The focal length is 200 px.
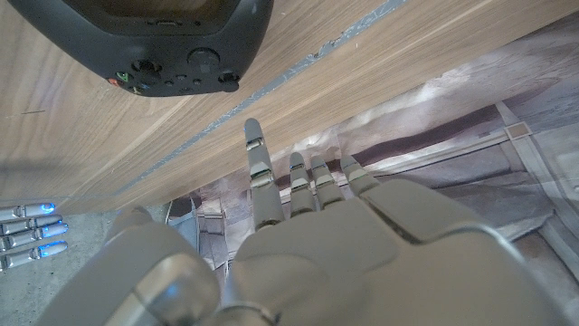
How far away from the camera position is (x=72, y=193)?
0.49 meters

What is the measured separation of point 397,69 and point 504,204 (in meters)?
0.28

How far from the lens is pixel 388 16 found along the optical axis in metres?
0.23

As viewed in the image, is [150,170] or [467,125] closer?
[467,125]

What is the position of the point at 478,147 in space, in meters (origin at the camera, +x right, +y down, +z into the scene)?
(0.369, -0.036, 0.387)

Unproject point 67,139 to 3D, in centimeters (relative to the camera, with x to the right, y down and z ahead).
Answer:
(-30.7, -3.6, 28.6)

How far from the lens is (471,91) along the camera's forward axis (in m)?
0.41

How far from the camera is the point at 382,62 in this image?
312mm

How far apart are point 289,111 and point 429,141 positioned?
0.30m

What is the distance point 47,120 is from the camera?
0.794ft

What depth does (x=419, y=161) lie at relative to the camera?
1.384ft

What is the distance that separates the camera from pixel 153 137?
340 millimetres

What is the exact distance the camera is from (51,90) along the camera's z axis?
203mm

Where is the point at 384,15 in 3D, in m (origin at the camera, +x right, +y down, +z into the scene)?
(0.112, -0.156, 0.227)

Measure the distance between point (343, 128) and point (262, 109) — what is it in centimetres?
24.8

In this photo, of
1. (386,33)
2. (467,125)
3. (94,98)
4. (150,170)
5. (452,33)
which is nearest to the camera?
(94,98)

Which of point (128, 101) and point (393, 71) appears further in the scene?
point (393, 71)

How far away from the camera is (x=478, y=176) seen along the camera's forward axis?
14.96 inches

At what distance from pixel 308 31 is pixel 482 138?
398mm

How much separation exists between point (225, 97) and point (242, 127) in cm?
10.7

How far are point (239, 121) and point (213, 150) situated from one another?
0.438 feet

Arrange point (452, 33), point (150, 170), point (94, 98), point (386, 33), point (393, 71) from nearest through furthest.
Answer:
point (94, 98) → point (386, 33) → point (452, 33) → point (393, 71) → point (150, 170)

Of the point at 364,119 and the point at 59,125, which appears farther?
the point at 364,119
